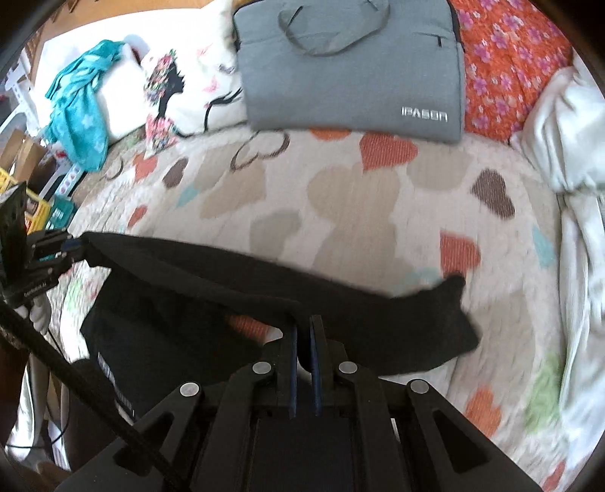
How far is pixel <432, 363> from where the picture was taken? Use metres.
About 0.161 metres.
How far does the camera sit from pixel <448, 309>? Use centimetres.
About 18.1 centimetres.
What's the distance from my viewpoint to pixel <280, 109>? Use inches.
About 13.6 inches.
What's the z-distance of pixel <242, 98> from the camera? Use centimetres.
About 36.4 centimetres.
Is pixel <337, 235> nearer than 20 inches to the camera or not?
Yes.
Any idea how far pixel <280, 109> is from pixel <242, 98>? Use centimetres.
About 9.6 centimetres.
